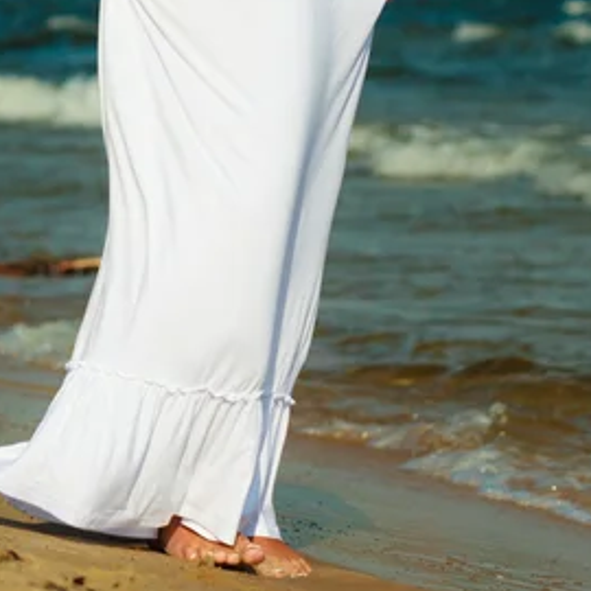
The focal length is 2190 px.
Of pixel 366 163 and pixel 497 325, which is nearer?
pixel 497 325

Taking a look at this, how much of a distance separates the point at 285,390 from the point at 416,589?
589 mm

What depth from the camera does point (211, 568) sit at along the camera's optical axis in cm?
410

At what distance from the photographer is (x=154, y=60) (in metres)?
3.98

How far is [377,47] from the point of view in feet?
140

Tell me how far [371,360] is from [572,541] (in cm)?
237

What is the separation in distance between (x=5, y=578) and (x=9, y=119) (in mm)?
20183

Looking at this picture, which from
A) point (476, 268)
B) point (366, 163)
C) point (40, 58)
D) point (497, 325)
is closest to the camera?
point (497, 325)

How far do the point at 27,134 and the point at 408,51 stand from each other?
20.3m

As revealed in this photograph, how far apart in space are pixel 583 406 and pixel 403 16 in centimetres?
5414

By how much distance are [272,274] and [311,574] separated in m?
0.70

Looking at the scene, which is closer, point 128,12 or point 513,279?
point 128,12

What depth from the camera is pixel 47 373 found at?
770 cm

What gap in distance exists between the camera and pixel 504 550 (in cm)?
524

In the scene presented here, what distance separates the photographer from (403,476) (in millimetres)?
6204

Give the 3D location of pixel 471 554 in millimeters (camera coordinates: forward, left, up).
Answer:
(5126, -411, -604)

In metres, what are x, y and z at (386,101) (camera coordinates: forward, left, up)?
(26.03, -1.08, 2.31)

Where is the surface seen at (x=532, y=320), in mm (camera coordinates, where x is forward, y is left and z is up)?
(8469, -918, -97)

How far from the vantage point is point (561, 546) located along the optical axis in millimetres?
5374

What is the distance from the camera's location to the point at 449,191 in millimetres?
14013

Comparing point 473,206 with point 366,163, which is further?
point 366,163

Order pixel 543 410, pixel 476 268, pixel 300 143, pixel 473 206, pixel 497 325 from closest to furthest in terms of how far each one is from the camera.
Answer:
pixel 300 143
pixel 543 410
pixel 497 325
pixel 476 268
pixel 473 206

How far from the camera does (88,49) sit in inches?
1679
